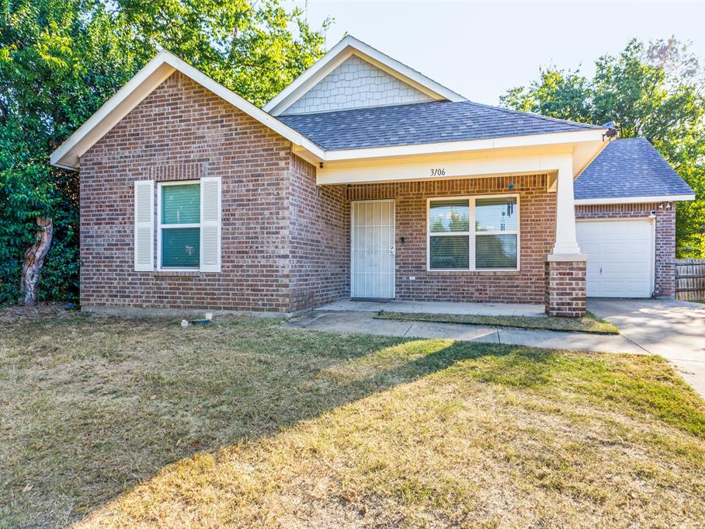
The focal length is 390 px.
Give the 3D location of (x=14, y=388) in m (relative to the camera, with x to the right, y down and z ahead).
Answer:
(-3.00, 1.10, 3.52)

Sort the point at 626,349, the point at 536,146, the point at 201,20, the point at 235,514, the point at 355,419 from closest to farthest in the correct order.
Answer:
the point at 235,514 → the point at 355,419 → the point at 626,349 → the point at 536,146 → the point at 201,20

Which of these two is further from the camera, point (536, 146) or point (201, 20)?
point (201, 20)

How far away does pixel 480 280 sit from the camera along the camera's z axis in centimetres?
842

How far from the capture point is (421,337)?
16.5 feet

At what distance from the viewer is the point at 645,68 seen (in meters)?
19.6

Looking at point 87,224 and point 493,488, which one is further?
point 87,224

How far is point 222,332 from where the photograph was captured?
5598 millimetres

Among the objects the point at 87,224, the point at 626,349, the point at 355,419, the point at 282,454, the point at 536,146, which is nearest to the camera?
the point at 282,454

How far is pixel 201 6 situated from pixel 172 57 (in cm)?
1142

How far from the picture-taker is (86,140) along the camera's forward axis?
24.6 feet

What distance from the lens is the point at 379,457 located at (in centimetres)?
227

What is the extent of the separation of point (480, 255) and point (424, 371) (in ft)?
17.5

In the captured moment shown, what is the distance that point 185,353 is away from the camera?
179 inches

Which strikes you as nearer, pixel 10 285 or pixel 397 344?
pixel 397 344

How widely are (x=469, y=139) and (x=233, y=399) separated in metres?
5.48

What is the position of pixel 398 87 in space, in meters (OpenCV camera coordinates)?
(1.11, -4.21, 9.21)

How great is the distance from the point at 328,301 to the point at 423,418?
218 inches

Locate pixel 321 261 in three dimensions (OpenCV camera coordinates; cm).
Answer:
(-63, -6, 787)

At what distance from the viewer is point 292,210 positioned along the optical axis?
6756mm

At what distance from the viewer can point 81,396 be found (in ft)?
10.9

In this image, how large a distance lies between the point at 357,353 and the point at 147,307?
4827 mm

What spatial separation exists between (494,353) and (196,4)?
698 inches
